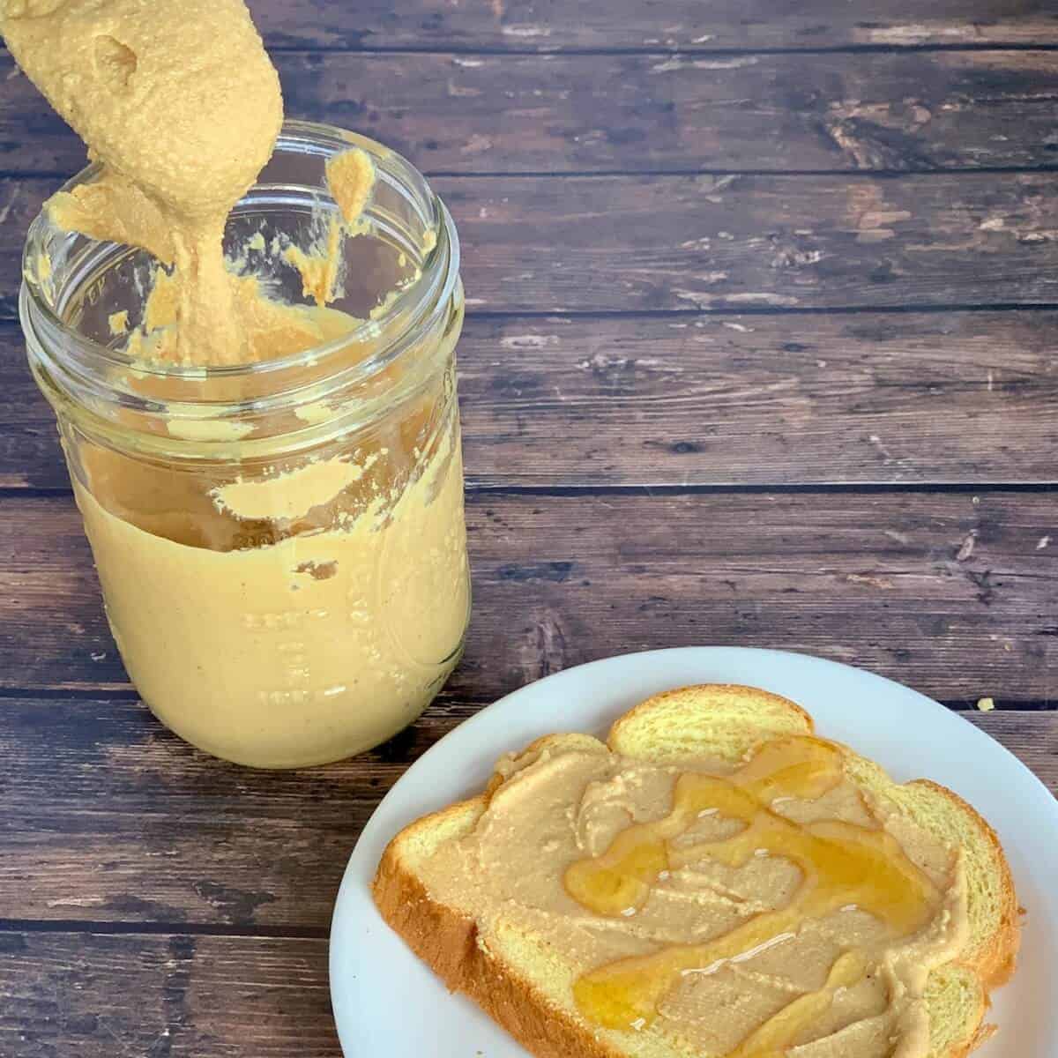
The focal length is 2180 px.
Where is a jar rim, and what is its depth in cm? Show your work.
Location: (317, 356)
Edge pixels: (41, 316), (457, 245)
Apparent size = sqrt((457 - 41)**2 + (316 - 245)**2) = 422 px
Physical size ~ 8.4 cm
Depth = focal length * physical size / apparent size = 2180 * 8.4 / 422 = 43.4 cm
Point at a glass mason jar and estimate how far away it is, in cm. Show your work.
Location: (273, 471)
Edge pixels: (284, 127), (294, 762)
Apparent size = sqrt((294 - 284)**2 + (762 - 127)**2) = 635 px
Physical size ~ 13.1 cm
Depth = focal length * physical size / apparent size = 2180 * 13.1 / 635 = 45.0 cm
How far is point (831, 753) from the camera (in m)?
0.453
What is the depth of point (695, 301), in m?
0.601
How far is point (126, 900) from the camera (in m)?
0.466
